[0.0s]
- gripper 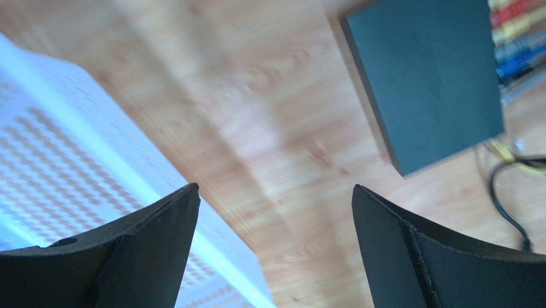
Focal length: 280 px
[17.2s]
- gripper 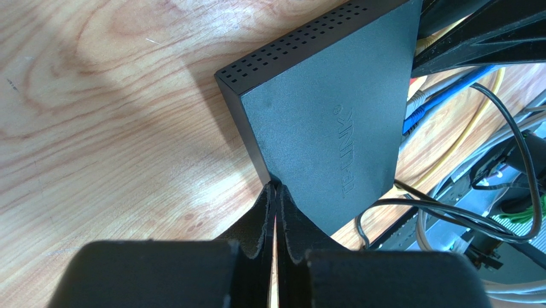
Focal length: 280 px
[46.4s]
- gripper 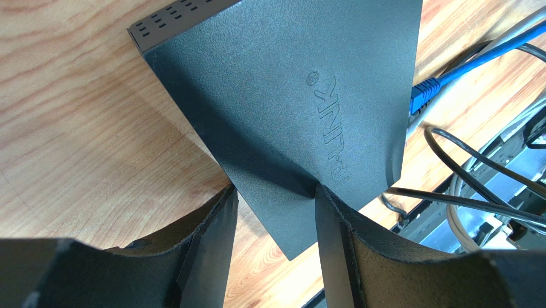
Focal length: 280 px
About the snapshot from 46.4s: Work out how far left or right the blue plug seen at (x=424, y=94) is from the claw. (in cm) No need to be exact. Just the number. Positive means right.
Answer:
+10
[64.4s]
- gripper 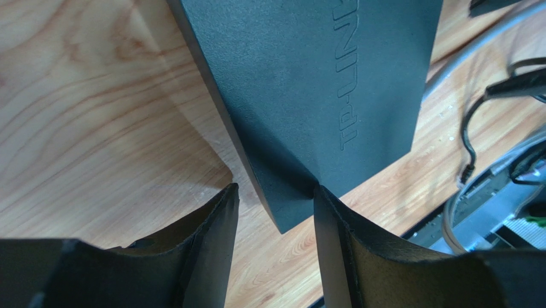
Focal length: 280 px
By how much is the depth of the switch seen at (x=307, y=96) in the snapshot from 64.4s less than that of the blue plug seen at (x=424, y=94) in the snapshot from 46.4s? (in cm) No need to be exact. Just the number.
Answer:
7
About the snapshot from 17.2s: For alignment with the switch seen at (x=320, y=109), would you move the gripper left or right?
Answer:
right
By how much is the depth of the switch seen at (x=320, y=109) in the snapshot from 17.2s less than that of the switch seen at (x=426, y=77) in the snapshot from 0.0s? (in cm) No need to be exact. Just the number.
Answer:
9
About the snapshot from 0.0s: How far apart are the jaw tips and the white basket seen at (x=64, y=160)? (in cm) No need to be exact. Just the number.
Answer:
24
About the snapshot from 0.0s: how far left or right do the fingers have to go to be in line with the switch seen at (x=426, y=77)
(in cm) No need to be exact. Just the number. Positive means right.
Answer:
+12
